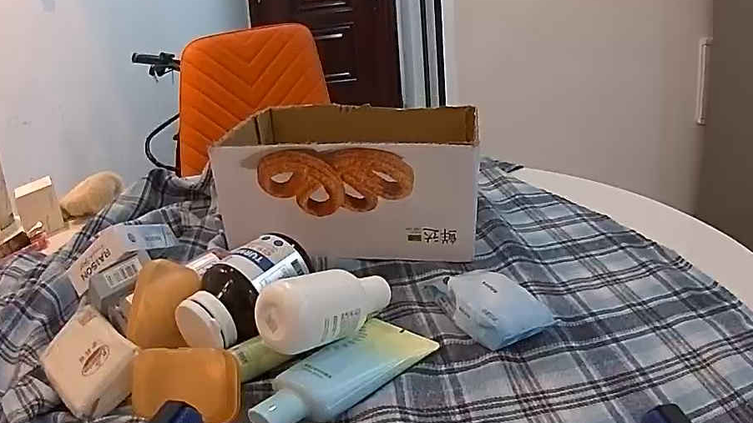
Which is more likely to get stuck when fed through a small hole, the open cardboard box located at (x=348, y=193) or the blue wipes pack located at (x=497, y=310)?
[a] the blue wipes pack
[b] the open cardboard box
b

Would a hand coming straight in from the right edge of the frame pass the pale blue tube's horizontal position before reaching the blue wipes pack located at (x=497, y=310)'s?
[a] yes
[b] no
b

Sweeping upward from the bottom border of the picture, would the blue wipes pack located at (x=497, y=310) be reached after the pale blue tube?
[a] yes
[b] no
a

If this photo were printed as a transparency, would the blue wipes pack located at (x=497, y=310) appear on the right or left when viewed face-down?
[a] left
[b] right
a

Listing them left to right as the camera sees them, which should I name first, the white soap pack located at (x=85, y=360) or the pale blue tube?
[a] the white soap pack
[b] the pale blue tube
a

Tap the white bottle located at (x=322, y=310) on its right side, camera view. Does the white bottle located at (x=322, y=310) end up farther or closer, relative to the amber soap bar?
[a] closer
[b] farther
a

